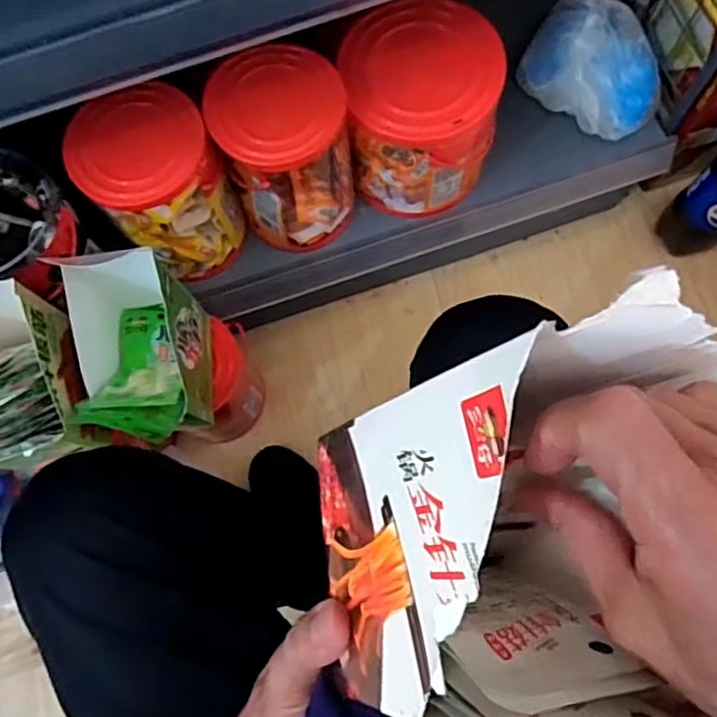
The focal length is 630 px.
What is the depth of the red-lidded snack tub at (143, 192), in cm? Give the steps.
Edge pixels: (112, 93), (195, 279)
Physical span: about 21.3 cm
Apparent span = sqrt((195 - 112)^2 + (279 - 93)^2) = 204 px
Depth = focal length * physical span / apparent span = 630 * 21.3 / 204 = 65.8 cm
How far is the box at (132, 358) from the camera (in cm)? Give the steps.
Edge pixels: (143, 247), (143, 440)
Physical span: about 18.6 cm
Apparent span = 440 - 247 = 193 px
Depth = focal length * physical span / apparent span = 630 * 18.6 / 193 = 60.7 cm
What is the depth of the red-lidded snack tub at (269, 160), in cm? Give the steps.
Edge pixels: (278, 44), (278, 249)
Physical span: about 21.5 cm
Apparent span = 249 - 44 = 205 px
Depth = focal length * physical span / apparent span = 630 * 21.5 / 205 = 66.1 cm
